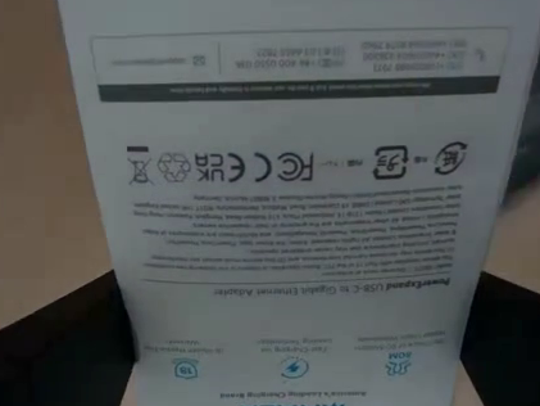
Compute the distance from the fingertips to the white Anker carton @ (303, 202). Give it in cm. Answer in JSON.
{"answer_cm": 4.1}

